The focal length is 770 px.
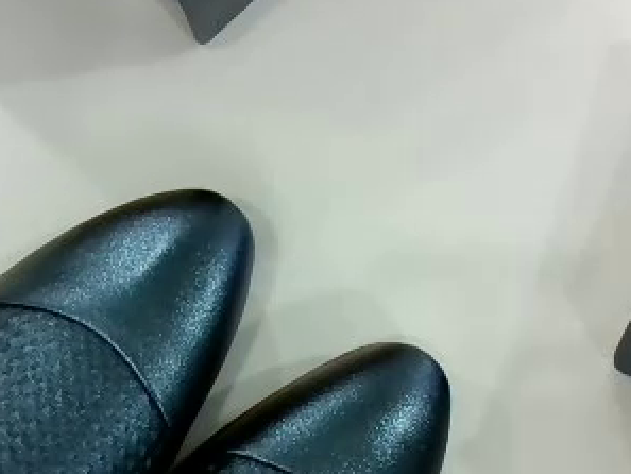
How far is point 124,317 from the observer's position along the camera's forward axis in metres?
0.21

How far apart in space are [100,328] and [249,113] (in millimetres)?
112

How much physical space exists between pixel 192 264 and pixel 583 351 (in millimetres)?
164

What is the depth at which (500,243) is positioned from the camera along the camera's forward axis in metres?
0.30

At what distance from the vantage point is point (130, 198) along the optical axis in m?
0.27

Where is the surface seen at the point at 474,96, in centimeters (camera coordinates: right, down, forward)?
(6.6, -5.9, 31.2)

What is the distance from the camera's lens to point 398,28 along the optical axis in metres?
0.31

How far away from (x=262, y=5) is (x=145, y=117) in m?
0.07

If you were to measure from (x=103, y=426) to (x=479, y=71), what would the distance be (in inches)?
8.34

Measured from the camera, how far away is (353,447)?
0.22 m

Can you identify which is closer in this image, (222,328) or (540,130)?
(222,328)

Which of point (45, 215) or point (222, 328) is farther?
point (45, 215)

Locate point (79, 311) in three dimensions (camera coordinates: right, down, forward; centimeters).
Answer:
(-6.7, 2.1, 21.2)

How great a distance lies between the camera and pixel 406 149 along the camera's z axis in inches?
11.75

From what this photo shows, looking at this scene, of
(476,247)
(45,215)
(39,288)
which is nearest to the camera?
(39,288)

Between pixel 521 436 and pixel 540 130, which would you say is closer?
pixel 521 436

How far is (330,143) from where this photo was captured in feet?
0.96

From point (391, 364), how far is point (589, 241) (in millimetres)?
120

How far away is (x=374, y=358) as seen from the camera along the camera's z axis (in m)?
0.24

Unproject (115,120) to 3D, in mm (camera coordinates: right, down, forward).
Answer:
(-73, -44, 277)

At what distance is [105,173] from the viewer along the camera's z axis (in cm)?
27.1

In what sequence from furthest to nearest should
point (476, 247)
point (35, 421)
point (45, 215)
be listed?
point (476, 247), point (45, 215), point (35, 421)

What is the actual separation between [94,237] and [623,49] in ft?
0.85
